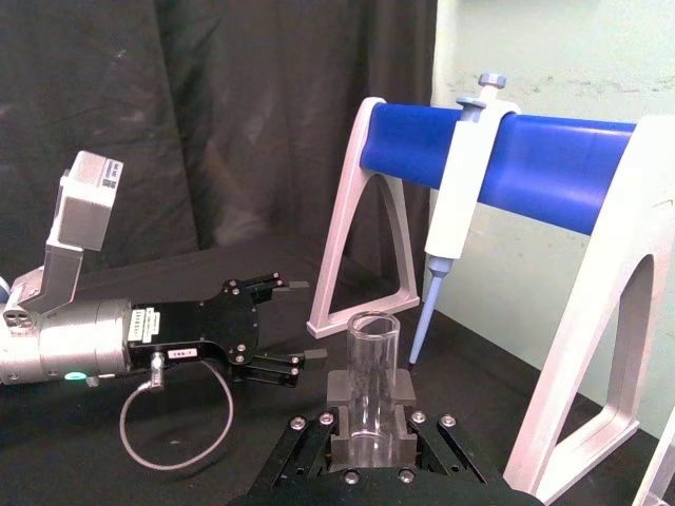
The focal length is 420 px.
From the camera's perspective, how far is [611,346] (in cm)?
68.6

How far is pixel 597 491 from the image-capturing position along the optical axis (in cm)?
33.2

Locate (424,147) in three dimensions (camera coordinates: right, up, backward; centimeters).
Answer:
(8.0, 9.8, -37.9)

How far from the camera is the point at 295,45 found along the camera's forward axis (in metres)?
0.715

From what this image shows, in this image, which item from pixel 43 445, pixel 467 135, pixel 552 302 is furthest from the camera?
pixel 552 302

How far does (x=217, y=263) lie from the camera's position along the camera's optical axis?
71.8cm

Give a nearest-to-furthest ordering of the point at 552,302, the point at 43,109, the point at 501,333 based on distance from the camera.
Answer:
the point at 43,109, the point at 552,302, the point at 501,333

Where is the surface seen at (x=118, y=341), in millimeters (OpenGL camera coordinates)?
(-158, -63, -299)

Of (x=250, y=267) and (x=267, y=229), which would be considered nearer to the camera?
(x=250, y=267)

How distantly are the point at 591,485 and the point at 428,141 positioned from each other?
1.043ft

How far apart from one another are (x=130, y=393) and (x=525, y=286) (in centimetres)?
68.5

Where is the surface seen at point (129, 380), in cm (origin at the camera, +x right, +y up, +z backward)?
(-22.2, -13.5, -44.1)

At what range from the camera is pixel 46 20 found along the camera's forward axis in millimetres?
530

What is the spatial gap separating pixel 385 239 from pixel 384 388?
0.815 metres

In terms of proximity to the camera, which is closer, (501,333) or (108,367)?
(108,367)

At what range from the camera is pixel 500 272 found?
830 mm

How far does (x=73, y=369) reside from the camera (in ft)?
0.965

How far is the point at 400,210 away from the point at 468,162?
213mm

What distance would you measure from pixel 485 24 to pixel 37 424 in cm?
85.1

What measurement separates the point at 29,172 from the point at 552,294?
2.832 ft

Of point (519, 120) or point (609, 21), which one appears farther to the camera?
point (609, 21)

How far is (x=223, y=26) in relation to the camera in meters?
0.652

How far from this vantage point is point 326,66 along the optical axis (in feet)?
2.465
